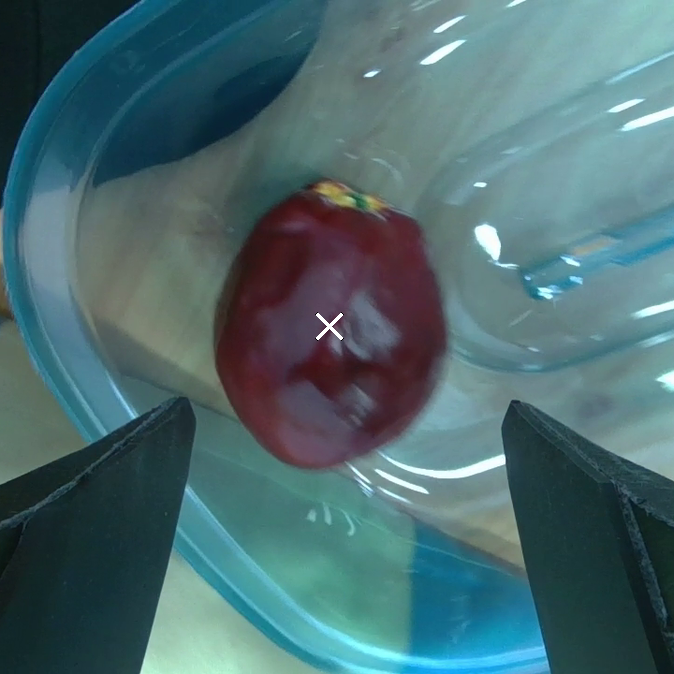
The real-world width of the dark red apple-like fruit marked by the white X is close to 78mm.
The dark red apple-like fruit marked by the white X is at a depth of 191mm.
